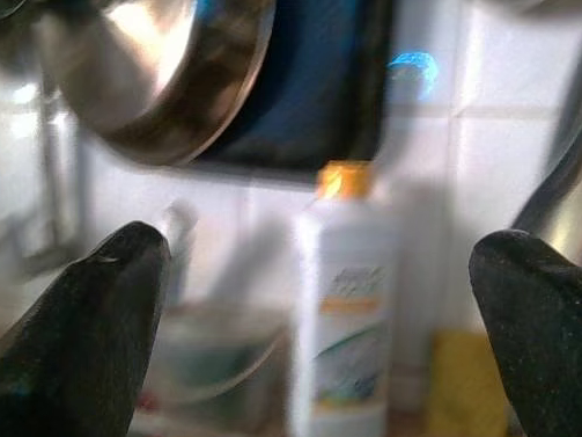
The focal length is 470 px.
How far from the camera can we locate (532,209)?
187mm

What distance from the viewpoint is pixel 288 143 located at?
39.0cm

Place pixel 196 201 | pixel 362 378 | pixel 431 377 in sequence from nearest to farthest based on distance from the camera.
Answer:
pixel 362 378 < pixel 431 377 < pixel 196 201

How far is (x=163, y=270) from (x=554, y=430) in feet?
0.243

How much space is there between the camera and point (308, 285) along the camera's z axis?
347 millimetres

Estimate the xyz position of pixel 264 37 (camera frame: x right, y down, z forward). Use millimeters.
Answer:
(-20, -138, 357)

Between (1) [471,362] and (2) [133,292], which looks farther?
(1) [471,362]

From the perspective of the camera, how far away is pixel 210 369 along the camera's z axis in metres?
0.366

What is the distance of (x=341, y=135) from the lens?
0.381m

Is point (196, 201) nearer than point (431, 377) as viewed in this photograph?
No

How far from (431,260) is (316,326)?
13.2 cm

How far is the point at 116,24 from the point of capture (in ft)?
1.282

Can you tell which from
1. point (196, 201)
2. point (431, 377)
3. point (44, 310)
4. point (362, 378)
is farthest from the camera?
point (196, 201)

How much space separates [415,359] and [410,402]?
1.54 inches

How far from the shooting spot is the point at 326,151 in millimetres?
386

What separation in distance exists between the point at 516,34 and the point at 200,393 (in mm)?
378

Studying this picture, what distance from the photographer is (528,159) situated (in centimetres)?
38.3

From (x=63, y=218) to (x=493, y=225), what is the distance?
44.0 cm

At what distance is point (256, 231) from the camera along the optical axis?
1.507 ft

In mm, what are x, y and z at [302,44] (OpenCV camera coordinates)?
(9, -136, 368)

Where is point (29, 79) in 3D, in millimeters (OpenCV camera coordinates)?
(-297, -158, 525)

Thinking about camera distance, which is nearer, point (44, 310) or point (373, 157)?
point (44, 310)

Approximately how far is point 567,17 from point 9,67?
0.559 meters
